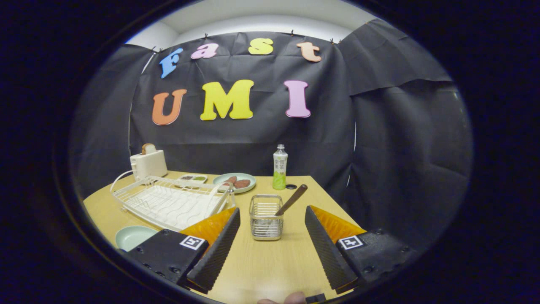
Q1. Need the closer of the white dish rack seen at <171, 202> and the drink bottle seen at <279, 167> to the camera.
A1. white dish rack

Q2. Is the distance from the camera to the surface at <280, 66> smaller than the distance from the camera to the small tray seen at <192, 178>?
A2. no

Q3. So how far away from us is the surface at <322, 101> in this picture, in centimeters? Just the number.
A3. 84.4

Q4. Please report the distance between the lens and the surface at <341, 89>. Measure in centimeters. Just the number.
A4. 80.8

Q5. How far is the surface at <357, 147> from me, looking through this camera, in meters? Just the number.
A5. 0.834

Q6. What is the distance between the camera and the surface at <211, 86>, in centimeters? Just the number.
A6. 73.5

